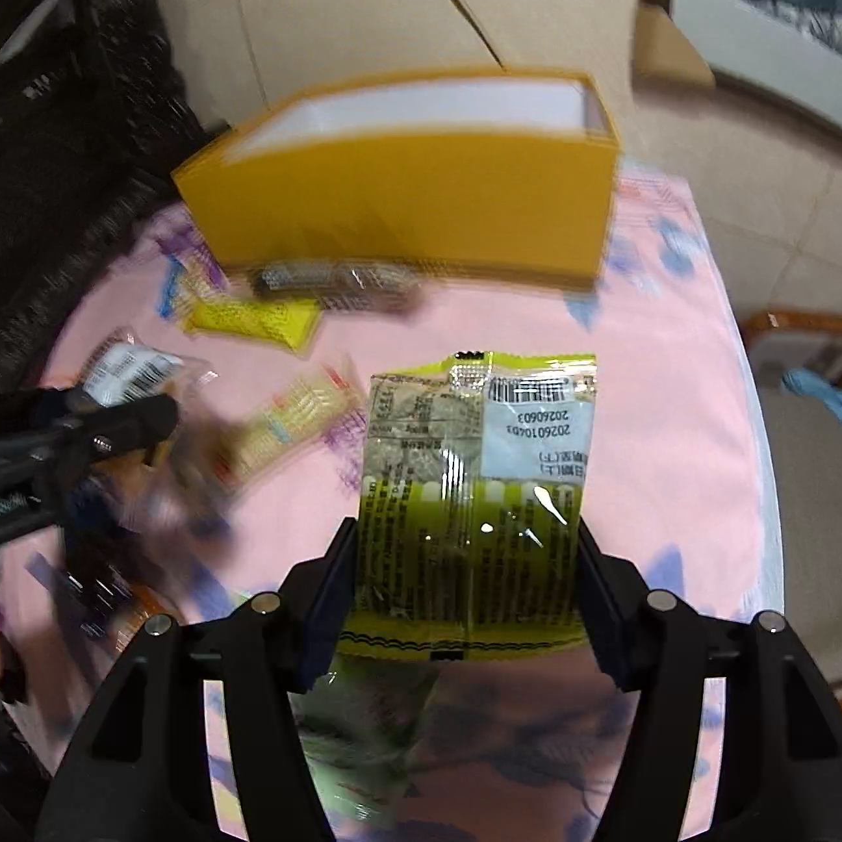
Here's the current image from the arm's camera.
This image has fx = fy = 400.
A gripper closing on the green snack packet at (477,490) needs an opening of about 6 cm.
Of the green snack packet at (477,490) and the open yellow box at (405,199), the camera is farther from the open yellow box.
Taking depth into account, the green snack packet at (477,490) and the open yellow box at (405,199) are 20 cm apart.
